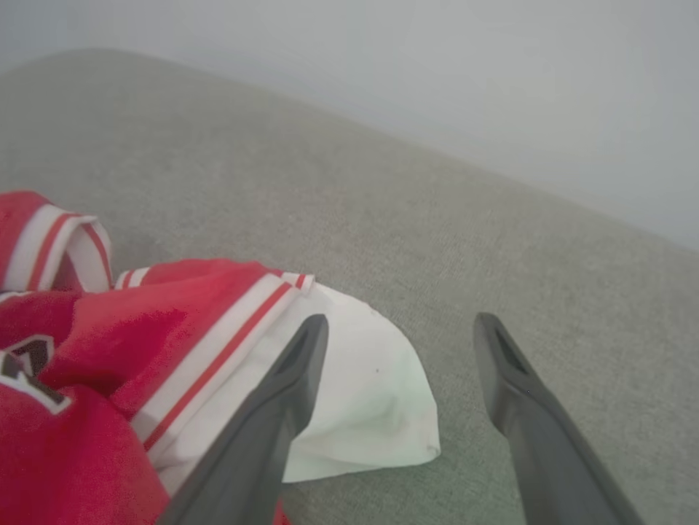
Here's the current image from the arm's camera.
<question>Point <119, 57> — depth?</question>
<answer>about 0.439 meters</answer>
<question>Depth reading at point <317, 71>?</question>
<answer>about 0.476 meters</answer>
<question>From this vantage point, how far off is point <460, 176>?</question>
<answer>about 0.279 meters</answer>
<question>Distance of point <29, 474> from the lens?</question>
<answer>about 0.109 meters</answer>
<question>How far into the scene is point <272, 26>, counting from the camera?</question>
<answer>about 0.465 meters</answer>
